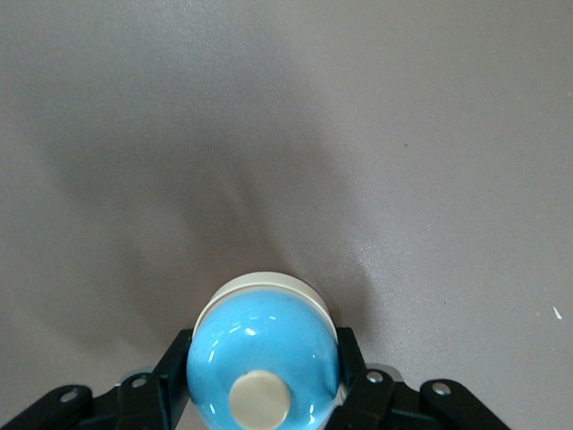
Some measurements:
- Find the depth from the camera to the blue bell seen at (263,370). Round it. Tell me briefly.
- Looks like 11 cm.
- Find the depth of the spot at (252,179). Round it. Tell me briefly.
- Looks like 15 cm.
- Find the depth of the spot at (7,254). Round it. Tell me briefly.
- Looks like 15 cm.
